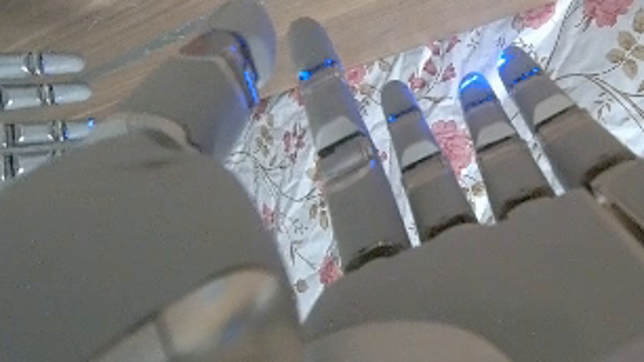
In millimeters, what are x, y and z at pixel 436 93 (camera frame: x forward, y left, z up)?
(601, -153, 106)

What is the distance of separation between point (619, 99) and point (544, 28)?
0.400 feet

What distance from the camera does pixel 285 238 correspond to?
2.608 feet

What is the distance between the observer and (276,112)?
2.617 feet

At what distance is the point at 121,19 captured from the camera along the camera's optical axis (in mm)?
468

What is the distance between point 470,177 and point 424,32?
178 millimetres

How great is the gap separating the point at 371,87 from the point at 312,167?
15.1cm

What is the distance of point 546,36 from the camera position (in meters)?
0.505

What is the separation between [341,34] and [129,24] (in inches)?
8.16

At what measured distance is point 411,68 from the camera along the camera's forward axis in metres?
0.625

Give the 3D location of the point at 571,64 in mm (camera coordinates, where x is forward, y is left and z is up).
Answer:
(483, -285, 122)

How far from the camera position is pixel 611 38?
450mm

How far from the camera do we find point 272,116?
2.640 feet

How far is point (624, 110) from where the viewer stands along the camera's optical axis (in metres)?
0.440

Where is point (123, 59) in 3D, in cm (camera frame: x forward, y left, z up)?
(57.0, 20.6, 12.5)

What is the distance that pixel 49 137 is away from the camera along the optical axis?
0.391m
